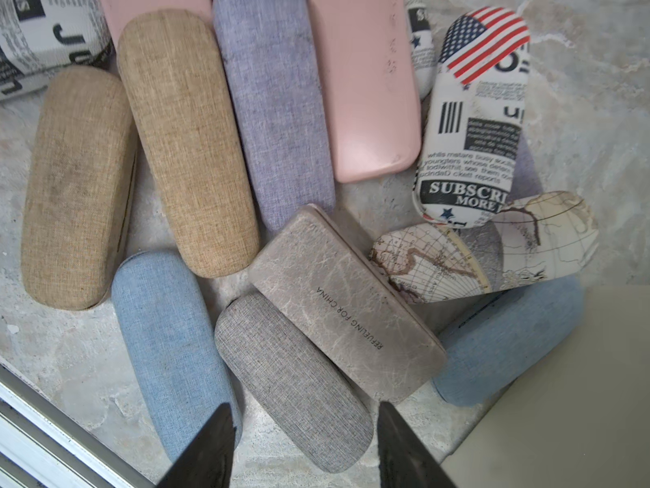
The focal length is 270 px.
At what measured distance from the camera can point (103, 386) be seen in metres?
0.203

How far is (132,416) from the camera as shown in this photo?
0.677 feet

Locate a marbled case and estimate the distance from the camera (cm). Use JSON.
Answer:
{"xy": [345, 303], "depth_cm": 19.9}

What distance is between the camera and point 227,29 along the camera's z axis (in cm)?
17.0

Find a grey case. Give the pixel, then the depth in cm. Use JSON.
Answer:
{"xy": [290, 381], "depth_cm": 20.2}

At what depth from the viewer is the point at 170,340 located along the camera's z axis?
19.0cm

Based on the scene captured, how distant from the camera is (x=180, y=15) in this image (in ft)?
0.533

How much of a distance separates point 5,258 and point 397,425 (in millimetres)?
297

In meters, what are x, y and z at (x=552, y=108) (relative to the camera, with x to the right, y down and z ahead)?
(0.226, -0.125, 0.304)

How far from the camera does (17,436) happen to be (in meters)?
0.186

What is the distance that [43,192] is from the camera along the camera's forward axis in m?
0.173

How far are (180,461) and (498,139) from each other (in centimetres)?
23.8

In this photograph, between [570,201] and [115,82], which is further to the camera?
[570,201]

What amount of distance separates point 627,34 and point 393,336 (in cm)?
38.9

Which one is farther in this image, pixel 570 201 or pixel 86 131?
pixel 570 201

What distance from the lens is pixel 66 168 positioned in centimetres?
17.7

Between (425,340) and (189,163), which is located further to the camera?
(425,340)

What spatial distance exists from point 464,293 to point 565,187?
0.183m

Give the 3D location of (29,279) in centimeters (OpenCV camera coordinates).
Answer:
(-20.6, 2.3, 17.1)
